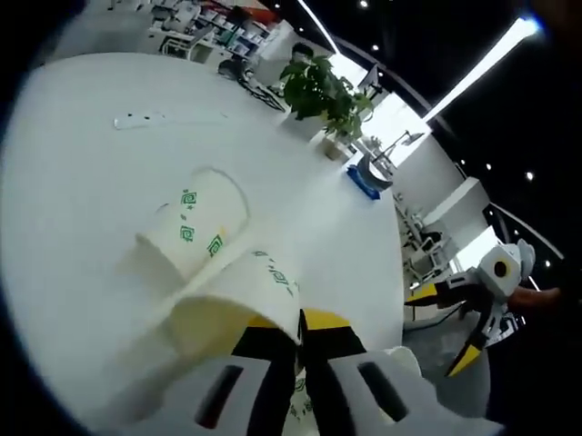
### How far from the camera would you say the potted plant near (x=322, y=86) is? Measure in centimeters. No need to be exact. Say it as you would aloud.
fifty-one centimetres

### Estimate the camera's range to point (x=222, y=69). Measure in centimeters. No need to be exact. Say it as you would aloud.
sixty-three centimetres

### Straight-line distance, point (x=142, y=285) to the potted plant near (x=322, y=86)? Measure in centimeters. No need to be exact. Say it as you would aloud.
sixty-five centimetres

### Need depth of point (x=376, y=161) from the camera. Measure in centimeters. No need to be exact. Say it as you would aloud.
two hundred ninety-two centimetres

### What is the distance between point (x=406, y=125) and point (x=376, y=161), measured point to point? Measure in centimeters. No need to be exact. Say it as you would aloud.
two hundred thirty-two centimetres

